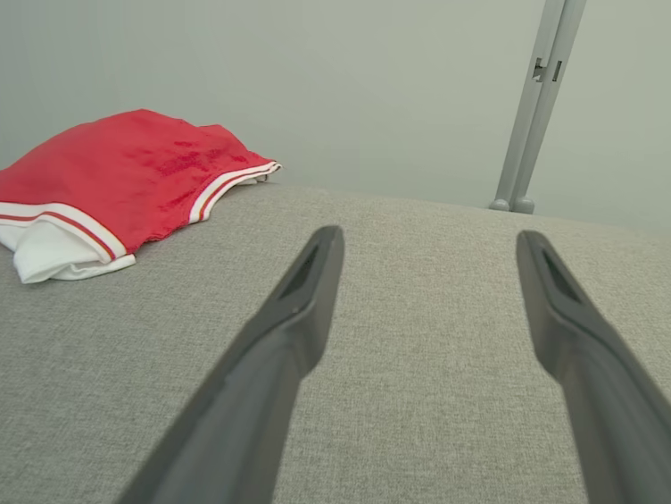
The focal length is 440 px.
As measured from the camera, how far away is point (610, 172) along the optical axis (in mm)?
735

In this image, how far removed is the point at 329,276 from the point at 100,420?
20.1 cm

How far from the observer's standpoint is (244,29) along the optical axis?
66.4 cm

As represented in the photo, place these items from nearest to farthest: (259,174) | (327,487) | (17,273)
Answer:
(327,487) → (17,273) → (259,174)

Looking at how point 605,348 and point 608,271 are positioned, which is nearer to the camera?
point 605,348

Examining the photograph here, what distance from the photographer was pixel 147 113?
45.3cm

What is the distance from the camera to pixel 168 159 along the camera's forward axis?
42.1cm

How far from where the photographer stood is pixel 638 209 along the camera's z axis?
77.0cm

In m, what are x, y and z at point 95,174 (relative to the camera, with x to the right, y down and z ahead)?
(-0.186, -0.062, 0.374)

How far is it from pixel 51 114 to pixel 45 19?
15.0cm

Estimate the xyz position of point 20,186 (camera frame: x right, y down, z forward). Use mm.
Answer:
(-241, -52, 376)

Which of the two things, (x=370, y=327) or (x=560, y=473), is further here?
(x=370, y=327)

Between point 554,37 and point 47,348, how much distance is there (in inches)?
28.55

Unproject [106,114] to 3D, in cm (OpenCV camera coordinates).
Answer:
(-36.6, -22.4, 76.1)

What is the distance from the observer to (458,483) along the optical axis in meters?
0.21

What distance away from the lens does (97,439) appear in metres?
0.23

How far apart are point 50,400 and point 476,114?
658 mm

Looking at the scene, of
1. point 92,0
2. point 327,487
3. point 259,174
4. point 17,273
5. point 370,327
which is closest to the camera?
point 327,487

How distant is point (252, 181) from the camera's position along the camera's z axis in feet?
1.59

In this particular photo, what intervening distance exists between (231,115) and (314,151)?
0.471 ft

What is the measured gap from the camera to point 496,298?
319mm

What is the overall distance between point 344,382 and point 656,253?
1.198ft

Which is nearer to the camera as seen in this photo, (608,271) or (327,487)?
(327,487)
